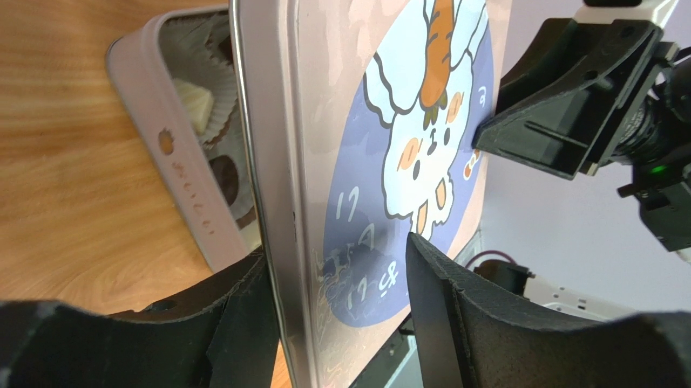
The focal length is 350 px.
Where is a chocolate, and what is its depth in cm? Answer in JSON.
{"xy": [224, 168], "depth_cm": 24.3}
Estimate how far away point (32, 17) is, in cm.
17.4
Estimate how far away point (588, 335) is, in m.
0.041
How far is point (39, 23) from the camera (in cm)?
17.6
